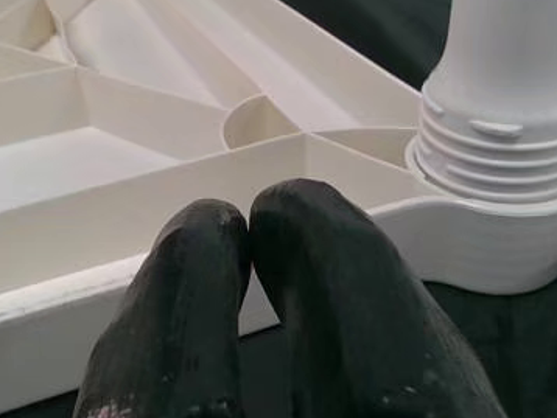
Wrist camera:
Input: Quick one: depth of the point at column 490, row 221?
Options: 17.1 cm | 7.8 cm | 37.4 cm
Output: 17.1 cm
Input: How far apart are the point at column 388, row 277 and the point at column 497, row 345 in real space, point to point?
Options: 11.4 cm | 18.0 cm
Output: 11.4 cm
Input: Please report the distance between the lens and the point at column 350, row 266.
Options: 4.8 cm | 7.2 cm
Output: 7.2 cm
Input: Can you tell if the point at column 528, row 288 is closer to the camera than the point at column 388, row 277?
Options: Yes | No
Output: No
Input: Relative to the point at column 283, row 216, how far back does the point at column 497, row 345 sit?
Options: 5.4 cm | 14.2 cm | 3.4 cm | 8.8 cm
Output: 8.8 cm
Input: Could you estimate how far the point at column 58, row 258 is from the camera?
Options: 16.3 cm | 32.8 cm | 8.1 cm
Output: 16.3 cm
